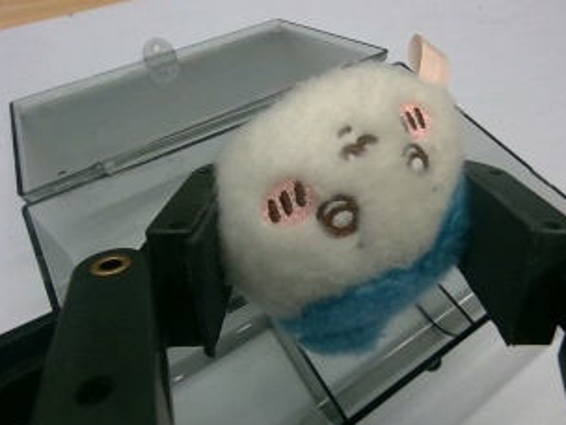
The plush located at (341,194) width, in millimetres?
Around 51 millimetres.
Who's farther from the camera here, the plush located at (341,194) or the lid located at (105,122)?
The lid.
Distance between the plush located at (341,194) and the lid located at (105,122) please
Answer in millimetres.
Around 215 millimetres.
